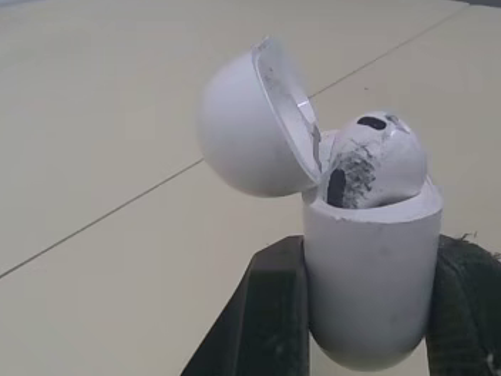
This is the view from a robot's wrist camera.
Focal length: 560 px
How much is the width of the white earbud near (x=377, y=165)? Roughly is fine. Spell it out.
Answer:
Thirteen millimetres
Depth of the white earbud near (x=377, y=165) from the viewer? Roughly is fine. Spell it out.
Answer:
Seventy-four millimetres
